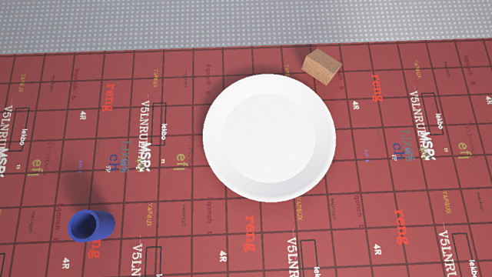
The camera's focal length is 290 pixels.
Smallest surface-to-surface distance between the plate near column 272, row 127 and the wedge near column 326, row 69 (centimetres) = 2.9
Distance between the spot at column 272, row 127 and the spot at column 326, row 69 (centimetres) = 12.2
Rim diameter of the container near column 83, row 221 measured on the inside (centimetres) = 3.3
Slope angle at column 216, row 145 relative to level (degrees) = 25
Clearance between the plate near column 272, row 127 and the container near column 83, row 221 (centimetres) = 16.0
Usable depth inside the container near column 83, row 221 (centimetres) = 4.6
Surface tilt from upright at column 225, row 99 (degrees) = 65
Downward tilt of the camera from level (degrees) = 75
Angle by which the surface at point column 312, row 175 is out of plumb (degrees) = 65
